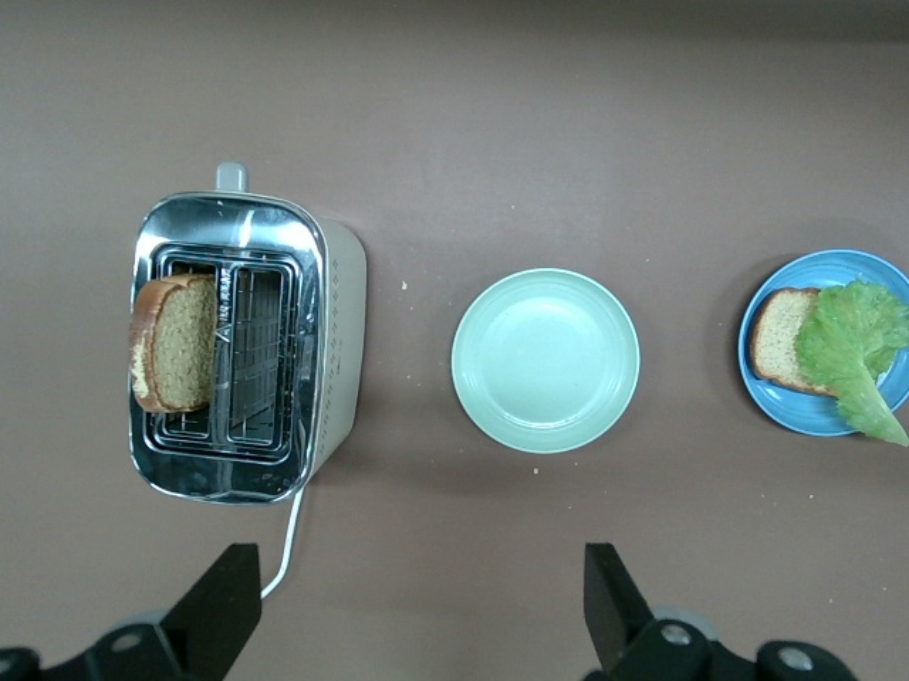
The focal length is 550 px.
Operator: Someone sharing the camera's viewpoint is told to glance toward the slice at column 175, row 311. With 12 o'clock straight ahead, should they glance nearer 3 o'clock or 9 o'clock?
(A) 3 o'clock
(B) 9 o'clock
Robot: B
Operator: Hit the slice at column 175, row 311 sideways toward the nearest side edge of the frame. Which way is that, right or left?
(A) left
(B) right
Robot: A
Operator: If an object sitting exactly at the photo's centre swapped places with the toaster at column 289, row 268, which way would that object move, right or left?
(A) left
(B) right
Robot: A
